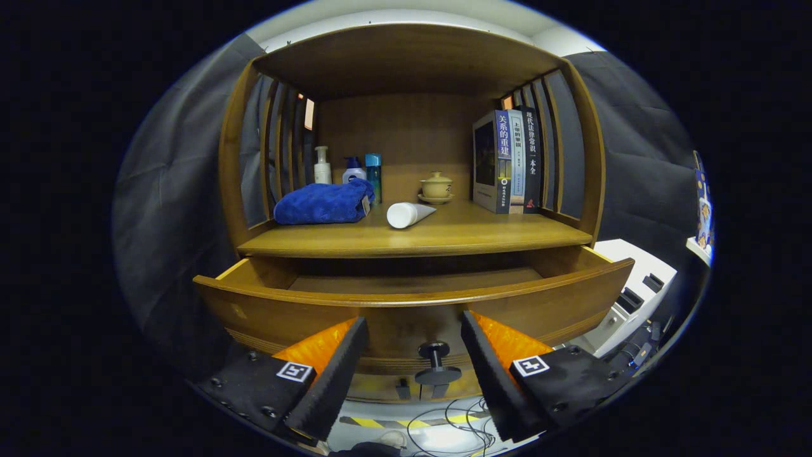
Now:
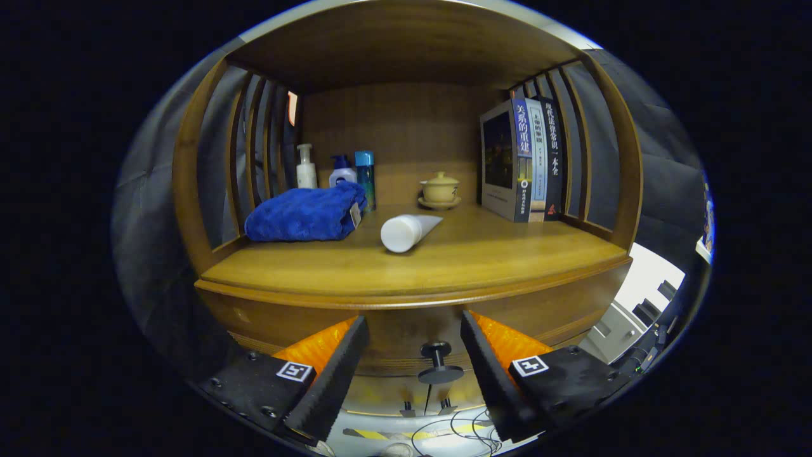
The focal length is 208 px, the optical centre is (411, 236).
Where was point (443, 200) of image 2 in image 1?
[439, 195]
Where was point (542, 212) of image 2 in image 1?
[521, 205]
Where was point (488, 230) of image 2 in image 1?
[471, 217]
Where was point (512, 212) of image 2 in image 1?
[495, 205]
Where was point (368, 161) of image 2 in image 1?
[376, 162]
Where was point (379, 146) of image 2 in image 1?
[385, 150]
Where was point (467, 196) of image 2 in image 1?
[461, 193]
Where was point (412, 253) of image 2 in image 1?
[410, 229]
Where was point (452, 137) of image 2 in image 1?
[448, 142]
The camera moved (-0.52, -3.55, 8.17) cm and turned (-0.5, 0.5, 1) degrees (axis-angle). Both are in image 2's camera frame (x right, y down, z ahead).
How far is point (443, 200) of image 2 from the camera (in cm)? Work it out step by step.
Same point in image 1: (439, 195)
Lens distortion: small
Without the rotation = (439, 195) rotated by (0.5, -0.5, -1) degrees = (436, 193)
Parallax in x = 436 - 443 = -7 px, too small to triangulate
Estimated depth ≈ 43.8 cm
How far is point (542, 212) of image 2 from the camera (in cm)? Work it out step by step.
Same point in image 1: (521, 205)
Lens distortion: too large to triangulate
Estimated depth ≈ 32.6 cm
